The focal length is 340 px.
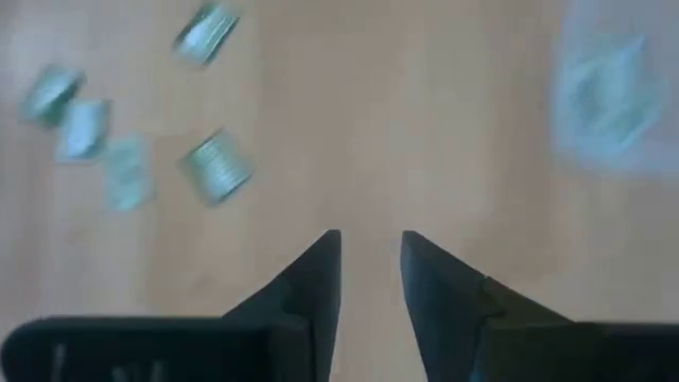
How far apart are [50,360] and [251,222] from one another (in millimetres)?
244

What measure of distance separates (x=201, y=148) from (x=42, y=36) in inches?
7.34

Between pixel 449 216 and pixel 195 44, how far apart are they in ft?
0.835

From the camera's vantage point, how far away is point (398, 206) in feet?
0.871

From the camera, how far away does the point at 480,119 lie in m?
0.265

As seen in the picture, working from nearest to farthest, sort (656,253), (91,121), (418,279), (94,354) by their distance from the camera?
(94,354), (418,279), (656,253), (91,121)

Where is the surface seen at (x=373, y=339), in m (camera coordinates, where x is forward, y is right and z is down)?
(0.258, 0.026, 0.112)

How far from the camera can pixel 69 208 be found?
292 millimetres

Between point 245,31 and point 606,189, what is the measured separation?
309 millimetres

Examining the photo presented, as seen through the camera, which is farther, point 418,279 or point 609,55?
point 609,55

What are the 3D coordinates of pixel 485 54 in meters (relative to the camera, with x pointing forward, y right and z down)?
(0.268, 0.115, -0.106)

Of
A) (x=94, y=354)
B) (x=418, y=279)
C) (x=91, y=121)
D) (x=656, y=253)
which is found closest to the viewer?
(x=94, y=354)

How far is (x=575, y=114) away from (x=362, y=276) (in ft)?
0.664

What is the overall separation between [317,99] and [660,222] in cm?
26.9

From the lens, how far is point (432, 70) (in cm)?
27.1

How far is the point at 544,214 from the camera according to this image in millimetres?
254

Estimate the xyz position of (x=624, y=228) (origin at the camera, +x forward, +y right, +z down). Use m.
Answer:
(0.248, 0.208, 0.028)

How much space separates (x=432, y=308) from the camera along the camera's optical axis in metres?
0.079

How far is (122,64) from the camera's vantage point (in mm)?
299

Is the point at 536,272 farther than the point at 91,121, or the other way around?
the point at 91,121

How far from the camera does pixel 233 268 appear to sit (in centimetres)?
27.4

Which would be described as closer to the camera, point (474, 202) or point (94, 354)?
point (94, 354)

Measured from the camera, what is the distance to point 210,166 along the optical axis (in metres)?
0.283
